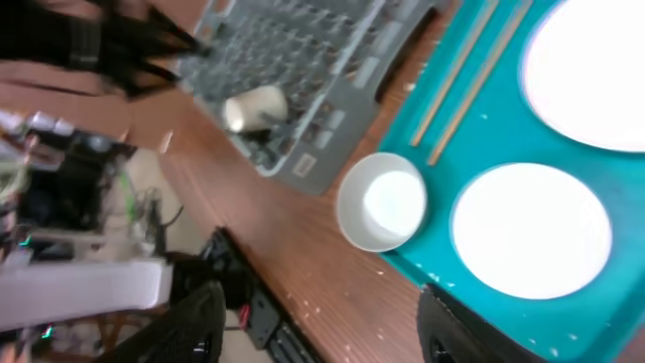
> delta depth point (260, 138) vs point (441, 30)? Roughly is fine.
153 mm
